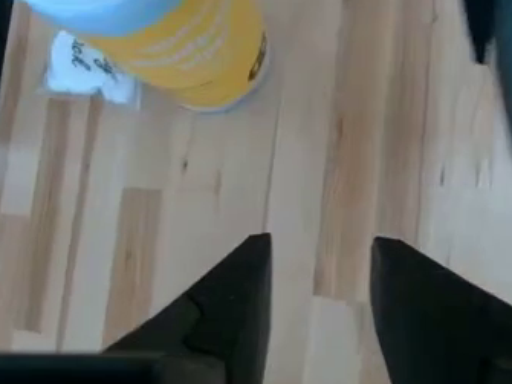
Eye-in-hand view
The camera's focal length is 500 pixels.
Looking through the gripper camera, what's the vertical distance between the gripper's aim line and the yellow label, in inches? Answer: Up by 0.5 inches.
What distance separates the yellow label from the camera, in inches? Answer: 12.0 inches.
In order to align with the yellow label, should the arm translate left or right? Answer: Left.
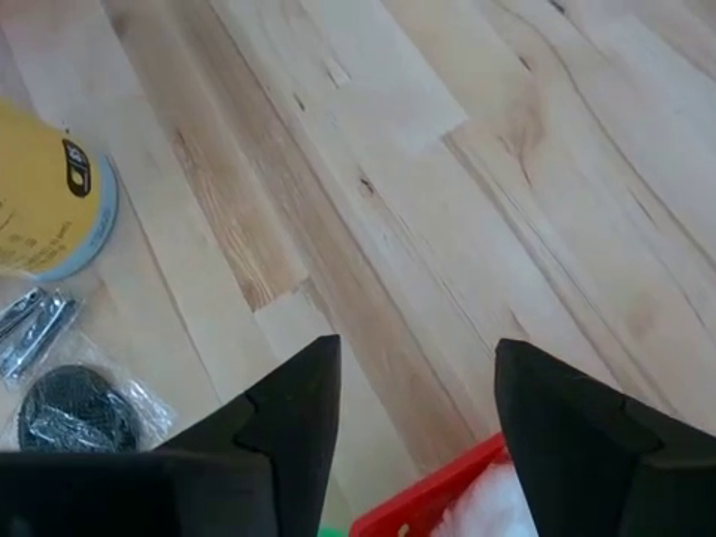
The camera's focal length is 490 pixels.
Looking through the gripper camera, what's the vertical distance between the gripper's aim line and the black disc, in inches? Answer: Down by 5.4 inches.
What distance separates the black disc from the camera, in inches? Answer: 12.0 inches.
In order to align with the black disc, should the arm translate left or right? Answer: Left.
